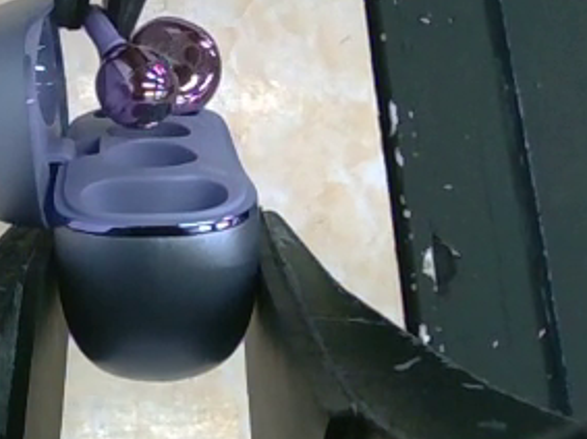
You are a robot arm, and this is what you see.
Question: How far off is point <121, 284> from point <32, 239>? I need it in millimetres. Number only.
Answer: 20

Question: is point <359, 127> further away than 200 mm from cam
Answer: Yep.

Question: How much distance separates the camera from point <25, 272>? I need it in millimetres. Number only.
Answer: 108

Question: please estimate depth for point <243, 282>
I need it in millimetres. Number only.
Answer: 115

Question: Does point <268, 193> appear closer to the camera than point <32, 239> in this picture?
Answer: Nope.

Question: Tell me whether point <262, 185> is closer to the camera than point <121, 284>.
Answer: Nope.

